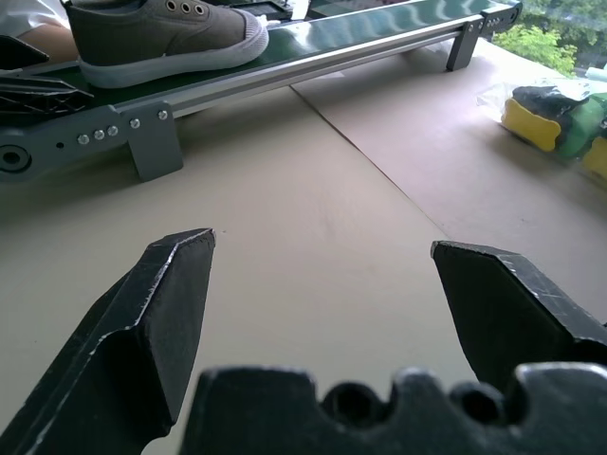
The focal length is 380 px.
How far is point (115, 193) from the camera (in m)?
0.31
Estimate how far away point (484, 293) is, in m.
0.08
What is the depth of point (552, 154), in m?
0.38
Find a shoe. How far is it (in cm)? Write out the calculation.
Pixel: (166, 38)
Edge pixels: (76, 44), (267, 44)
Size in the image = 267 - 76 = 191 px
True size: about 15.6 cm
Depth = focal length * true size / size in the image = 380 * 15.6 / 191 = 31.0 cm
